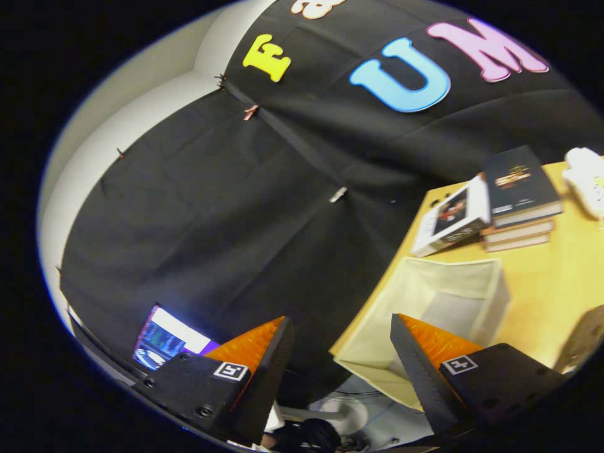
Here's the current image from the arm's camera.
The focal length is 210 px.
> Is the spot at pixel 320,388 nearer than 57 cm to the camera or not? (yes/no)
No
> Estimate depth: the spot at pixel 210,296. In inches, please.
31.0 in
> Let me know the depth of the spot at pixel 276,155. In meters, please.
1.029 m
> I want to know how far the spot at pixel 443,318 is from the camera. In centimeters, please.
30.6 cm
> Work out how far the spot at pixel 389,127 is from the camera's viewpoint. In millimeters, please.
667 mm
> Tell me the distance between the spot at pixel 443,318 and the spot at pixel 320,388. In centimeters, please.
92.3 cm
